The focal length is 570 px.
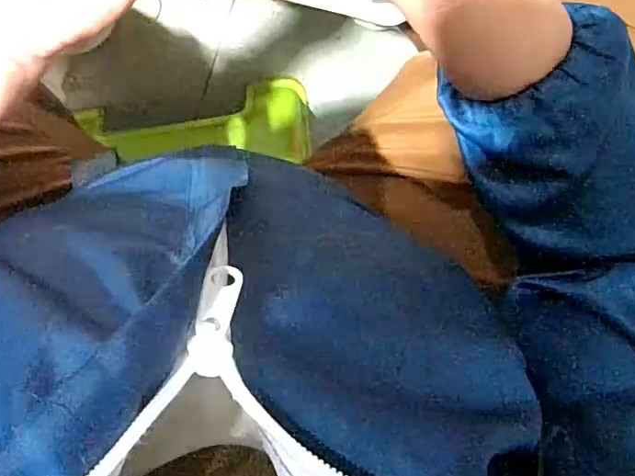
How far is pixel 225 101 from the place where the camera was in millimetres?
812

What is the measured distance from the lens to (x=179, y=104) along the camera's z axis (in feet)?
2.650

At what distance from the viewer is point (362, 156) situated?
42.5 centimetres

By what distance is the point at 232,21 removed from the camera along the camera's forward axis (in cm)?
73.4

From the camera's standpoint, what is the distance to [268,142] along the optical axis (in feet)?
2.331
